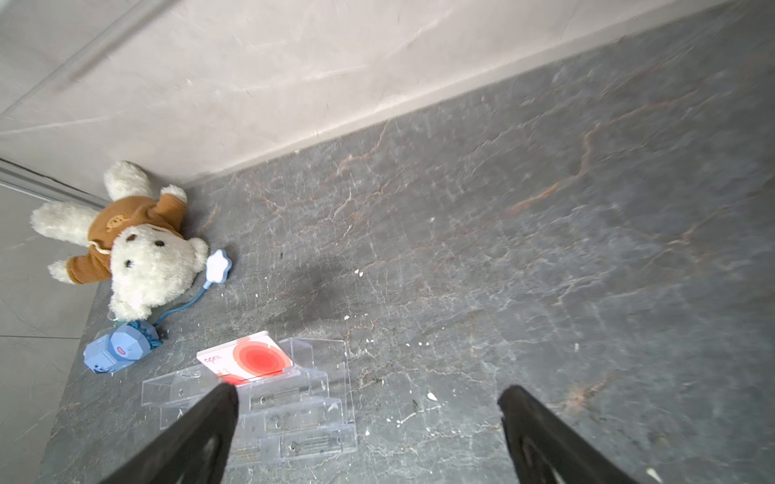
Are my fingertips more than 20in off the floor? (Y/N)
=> N
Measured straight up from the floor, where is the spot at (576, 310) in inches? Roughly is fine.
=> Around 0in
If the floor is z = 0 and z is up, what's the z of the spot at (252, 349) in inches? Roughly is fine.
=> Around 4in
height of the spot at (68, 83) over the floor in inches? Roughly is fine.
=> Around 8in
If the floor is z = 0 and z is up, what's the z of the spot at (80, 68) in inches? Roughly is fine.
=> Around 8in
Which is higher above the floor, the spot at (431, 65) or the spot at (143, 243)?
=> The spot at (143, 243)
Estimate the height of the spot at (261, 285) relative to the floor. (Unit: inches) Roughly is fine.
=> Around 0in
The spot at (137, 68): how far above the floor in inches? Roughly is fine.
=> Around 7in
